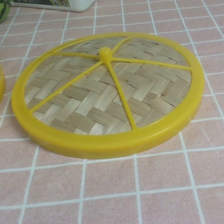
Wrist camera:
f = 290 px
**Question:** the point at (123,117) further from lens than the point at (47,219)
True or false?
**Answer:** True.

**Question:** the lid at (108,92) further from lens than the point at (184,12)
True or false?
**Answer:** False.

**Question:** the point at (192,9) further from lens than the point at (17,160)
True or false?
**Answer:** True.

